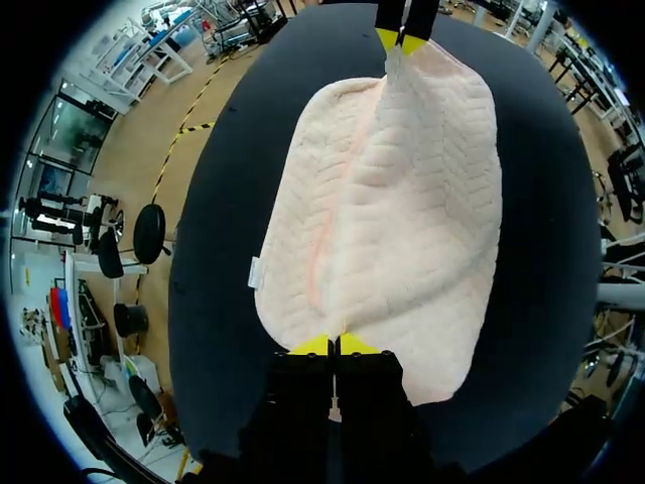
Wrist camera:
(1) The small white label at x=255, y=273 vs the towel at x=393, y=212: how much deeper into the scene is the first? A rough figure will do.
Solution: 4cm.
(2) Depth ordering question: the spot at x=377, y=193 in front of the spot at x=265, y=192 relative to the camera? Answer yes or no.
Solution: Yes.
(3) Can you tell how far the spot at x=181, y=395 is from the camera? A rough figure will do.
Solution: 21cm.
